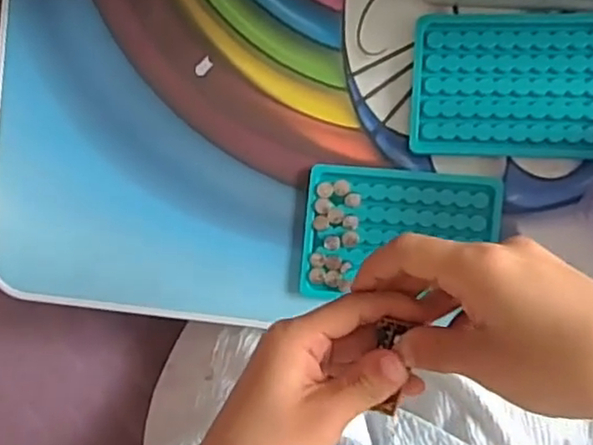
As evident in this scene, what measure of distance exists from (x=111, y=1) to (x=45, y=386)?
329 millimetres

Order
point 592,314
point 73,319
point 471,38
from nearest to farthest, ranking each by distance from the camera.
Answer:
point 592,314
point 471,38
point 73,319

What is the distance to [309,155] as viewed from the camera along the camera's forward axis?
47.9 centimetres

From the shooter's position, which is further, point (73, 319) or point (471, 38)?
point (73, 319)

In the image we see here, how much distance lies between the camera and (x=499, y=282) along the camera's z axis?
10.55 inches

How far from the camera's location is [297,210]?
0.476m

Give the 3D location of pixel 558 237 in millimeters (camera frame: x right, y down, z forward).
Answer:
(175, 11, 468)

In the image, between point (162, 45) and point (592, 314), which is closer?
point (592, 314)

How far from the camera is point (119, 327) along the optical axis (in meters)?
0.550

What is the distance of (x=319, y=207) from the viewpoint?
47.2 centimetres

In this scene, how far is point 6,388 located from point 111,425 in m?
0.103

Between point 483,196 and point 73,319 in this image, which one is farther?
point 73,319

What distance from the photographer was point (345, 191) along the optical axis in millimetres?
466

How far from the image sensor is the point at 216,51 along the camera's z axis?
484 mm

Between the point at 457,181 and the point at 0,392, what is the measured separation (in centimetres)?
42.6

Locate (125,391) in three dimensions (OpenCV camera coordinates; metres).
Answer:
(-0.151, 0.148, 0.551)

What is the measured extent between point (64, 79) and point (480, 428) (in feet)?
1.291

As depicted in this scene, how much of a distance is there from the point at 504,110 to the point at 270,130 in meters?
0.161

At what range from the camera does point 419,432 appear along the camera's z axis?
18.41 inches

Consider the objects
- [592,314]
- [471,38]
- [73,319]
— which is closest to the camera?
[592,314]

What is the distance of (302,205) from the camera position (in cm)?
47.3

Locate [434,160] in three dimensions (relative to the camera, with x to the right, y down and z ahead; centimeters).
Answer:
(9.4, -4.3, 47.4)

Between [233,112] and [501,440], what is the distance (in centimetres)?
29.6
